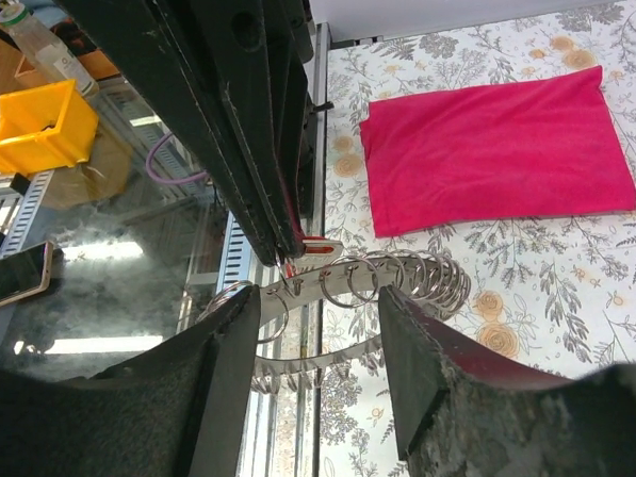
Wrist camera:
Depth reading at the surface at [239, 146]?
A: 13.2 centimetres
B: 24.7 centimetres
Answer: A: 13.2 centimetres
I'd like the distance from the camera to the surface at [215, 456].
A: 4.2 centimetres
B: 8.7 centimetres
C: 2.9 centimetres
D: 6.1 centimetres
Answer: B: 8.7 centimetres
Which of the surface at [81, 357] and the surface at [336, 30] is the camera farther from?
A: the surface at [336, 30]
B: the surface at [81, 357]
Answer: A: the surface at [336, 30]
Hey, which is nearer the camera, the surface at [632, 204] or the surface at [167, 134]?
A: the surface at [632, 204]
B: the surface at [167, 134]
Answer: A: the surface at [632, 204]
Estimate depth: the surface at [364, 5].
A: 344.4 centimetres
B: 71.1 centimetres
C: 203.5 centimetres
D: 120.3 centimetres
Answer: B: 71.1 centimetres
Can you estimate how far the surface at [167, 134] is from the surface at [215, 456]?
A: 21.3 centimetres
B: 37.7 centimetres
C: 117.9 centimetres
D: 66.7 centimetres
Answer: D: 66.7 centimetres
